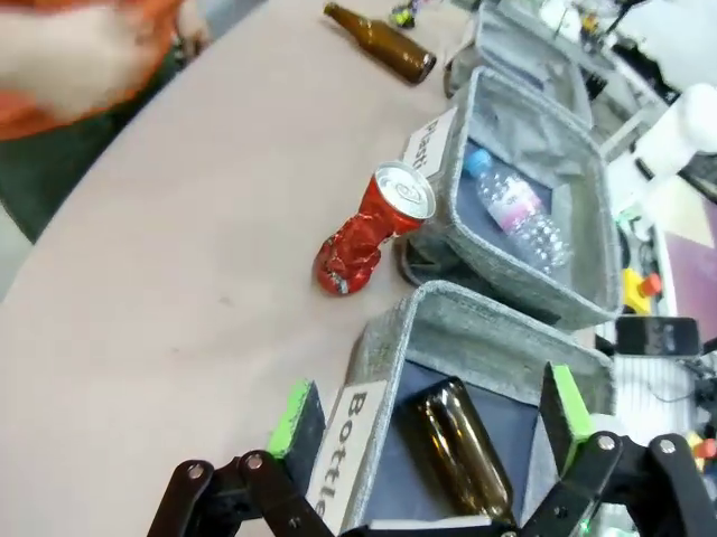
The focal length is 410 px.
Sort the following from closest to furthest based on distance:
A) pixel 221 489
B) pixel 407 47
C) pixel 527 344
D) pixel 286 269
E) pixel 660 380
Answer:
pixel 221 489
pixel 527 344
pixel 286 269
pixel 407 47
pixel 660 380

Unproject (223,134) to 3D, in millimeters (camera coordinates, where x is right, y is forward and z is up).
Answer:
(-145, 401, 150)

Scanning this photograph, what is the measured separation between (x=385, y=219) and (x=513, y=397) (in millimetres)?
219

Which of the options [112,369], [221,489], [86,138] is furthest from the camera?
[86,138]

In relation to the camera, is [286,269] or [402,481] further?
[286,269]

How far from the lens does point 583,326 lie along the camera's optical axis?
379mm

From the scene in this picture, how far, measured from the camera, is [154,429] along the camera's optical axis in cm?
26.5

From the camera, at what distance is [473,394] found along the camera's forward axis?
1.160 feet

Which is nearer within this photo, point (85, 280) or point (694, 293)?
point (85, 280)

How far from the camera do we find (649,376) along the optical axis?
64.5 centimetres

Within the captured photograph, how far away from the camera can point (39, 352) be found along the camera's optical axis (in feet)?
0.829

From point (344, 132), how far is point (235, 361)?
0.952 ft

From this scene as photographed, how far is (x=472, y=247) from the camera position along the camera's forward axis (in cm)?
32.6

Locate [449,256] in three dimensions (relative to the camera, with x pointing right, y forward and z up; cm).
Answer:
(8.3, 36.4, 1.7)

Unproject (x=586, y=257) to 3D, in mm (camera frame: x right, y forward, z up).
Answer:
(274, 437, 21)

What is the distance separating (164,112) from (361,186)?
237mm

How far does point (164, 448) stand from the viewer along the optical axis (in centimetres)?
26.1

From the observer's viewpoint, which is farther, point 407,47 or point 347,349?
point 407,47

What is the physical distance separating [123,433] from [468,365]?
0.977ft

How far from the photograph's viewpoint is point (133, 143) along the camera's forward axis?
361mm

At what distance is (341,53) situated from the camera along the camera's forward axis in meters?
0.529

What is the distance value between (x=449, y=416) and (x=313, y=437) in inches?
7.49

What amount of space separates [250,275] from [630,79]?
1.900 m
